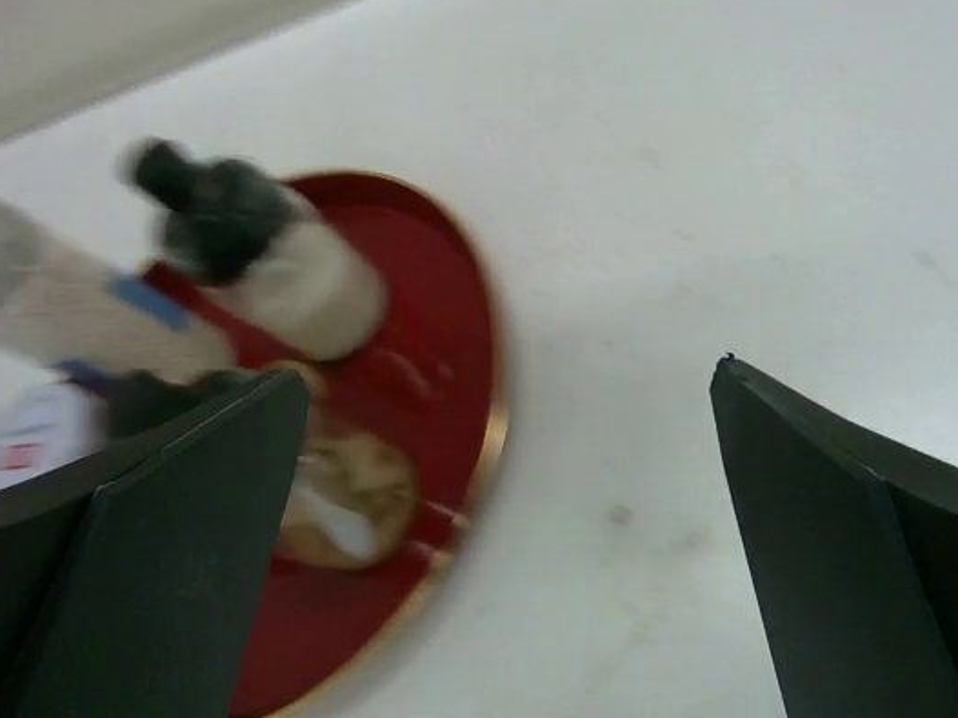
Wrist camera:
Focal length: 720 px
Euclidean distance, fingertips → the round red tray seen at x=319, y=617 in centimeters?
25
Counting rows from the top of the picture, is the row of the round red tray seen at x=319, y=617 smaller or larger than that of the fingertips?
larger
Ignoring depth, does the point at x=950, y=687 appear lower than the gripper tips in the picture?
yes
